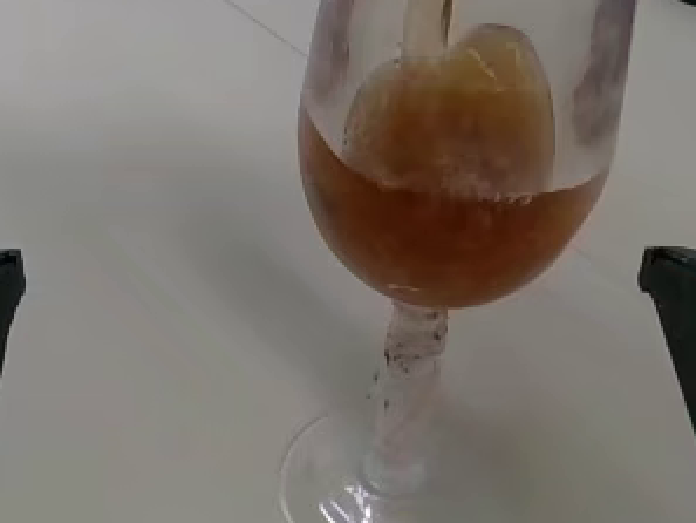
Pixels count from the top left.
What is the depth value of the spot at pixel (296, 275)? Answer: roughly 0.353 metres
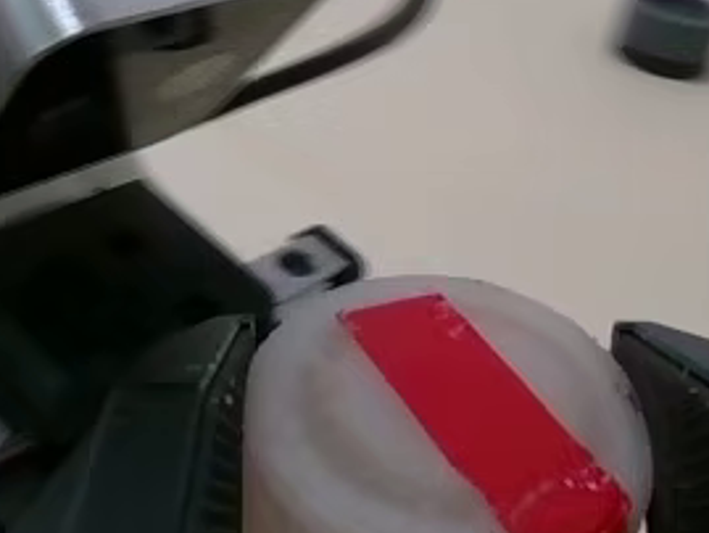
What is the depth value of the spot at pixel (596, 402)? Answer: roughly 0.093 metres
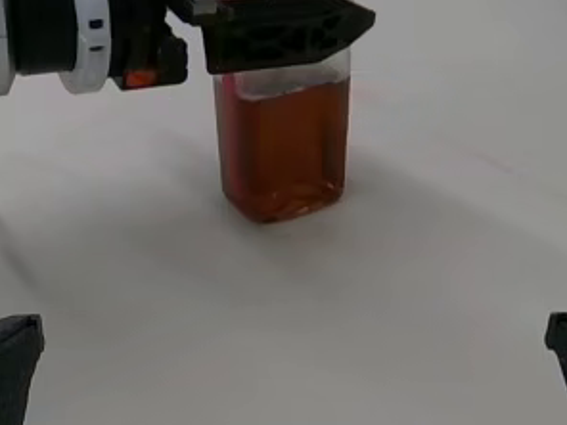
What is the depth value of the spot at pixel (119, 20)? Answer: roughly 0.271 metres
